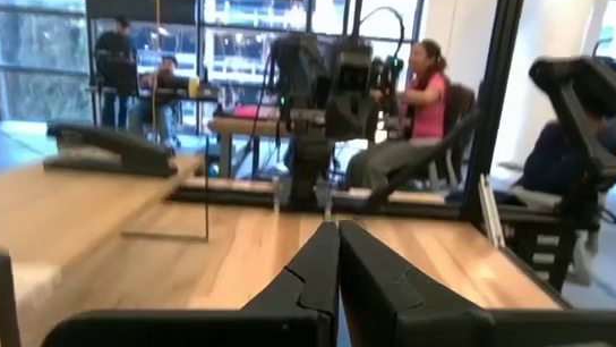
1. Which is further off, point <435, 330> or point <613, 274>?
point <613, 274>
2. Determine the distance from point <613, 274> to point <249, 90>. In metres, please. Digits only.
3.47
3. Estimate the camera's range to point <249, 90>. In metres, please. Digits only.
3.91
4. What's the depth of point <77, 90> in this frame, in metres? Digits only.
3.96
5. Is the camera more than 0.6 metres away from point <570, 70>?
yes
